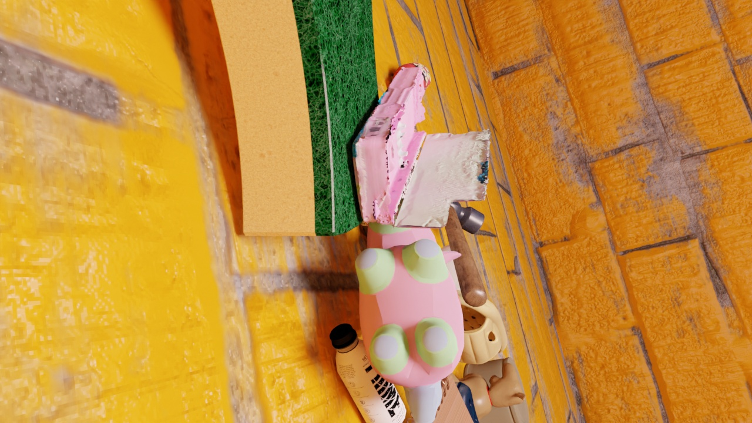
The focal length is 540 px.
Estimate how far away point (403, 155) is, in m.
0.481
